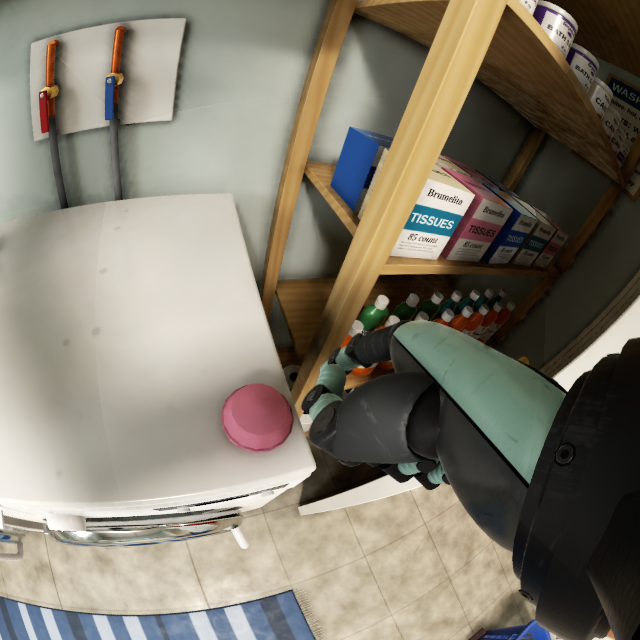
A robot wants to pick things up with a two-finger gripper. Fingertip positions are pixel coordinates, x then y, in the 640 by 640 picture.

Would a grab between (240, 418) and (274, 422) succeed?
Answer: No

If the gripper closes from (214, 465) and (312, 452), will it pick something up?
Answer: No

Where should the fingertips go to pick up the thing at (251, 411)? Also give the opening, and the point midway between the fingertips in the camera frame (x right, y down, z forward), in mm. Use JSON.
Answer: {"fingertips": [[209, 410], [303, 432]], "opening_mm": 87, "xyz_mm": [-57, 92, 240]}

